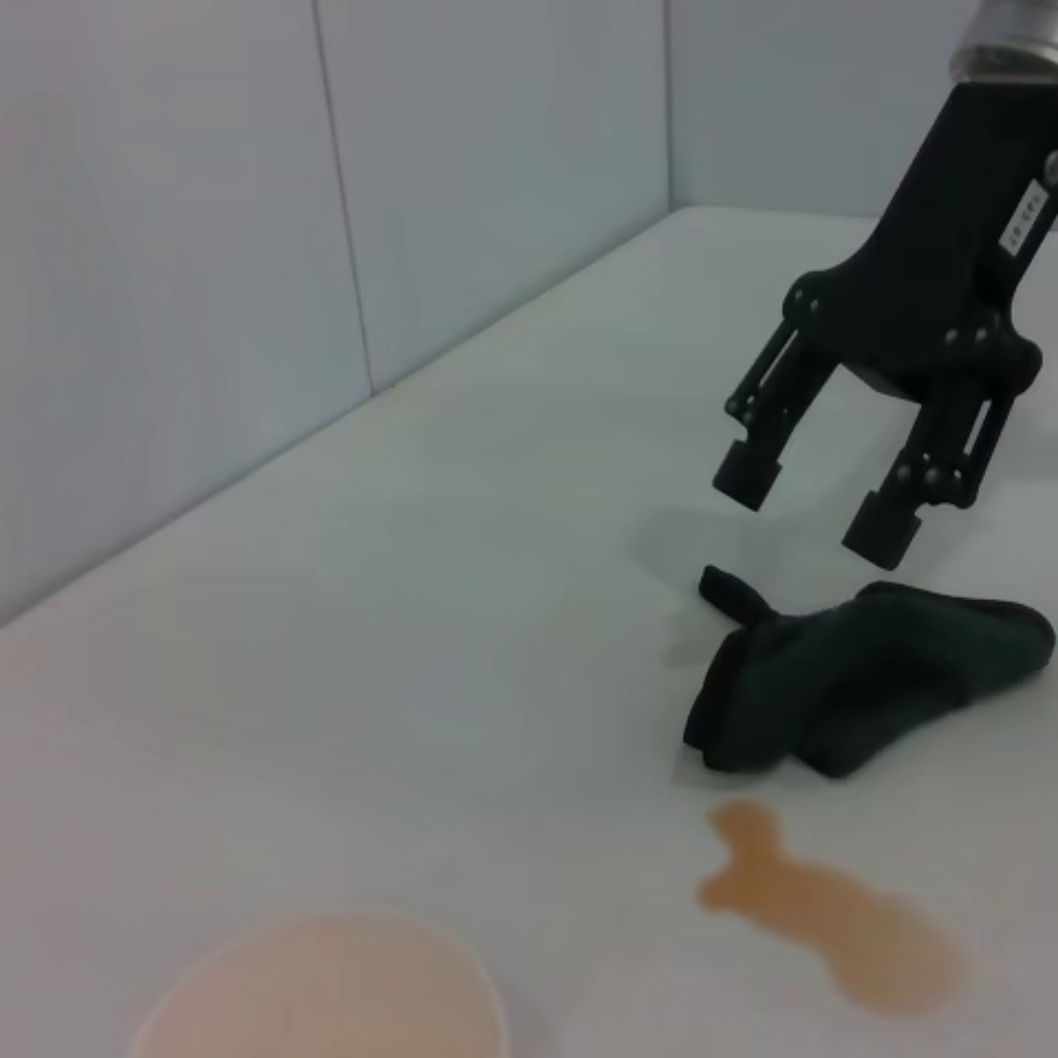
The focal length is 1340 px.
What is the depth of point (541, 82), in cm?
82.2
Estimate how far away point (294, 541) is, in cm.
59.9
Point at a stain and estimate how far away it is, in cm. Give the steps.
Position in the image: (832, 929)
Edges: (726, 851), (944, 1000)
Size in the image = √((944 − 726)² + (1000 − 851)²) = 264 px
Physical size ≈ 7.7 cm
Distance from the camera = focal length × physical size / size in the image = 1340 × 7.7 / 264 = 39.1 cm
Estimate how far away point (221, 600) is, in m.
0.558
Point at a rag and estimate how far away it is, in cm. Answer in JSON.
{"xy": [865, 675], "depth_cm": 44.8}
